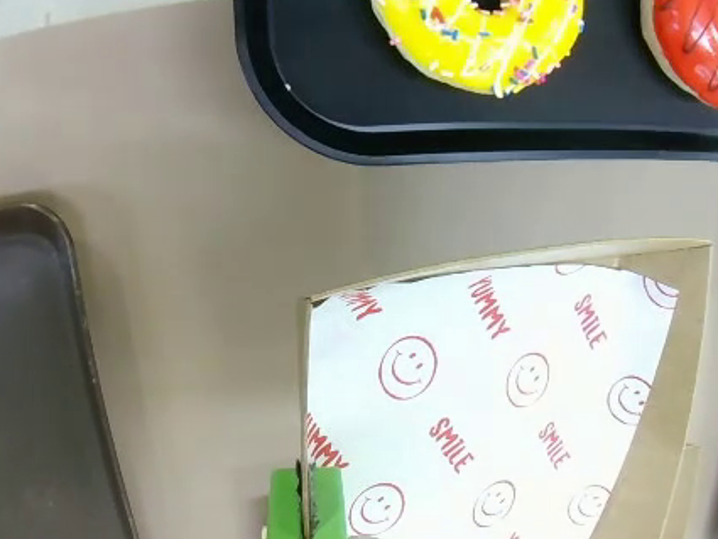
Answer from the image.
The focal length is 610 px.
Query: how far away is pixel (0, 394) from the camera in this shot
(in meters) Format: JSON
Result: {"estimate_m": 0.344}
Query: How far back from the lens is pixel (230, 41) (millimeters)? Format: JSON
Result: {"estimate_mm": 339}
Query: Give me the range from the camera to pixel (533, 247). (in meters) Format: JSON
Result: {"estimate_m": 0.394}
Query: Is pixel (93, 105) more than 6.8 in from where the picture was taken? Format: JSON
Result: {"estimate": true}
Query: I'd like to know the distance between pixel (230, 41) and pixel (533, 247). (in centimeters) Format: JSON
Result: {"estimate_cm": 23.0}
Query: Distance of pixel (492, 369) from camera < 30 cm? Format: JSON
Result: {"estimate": true}
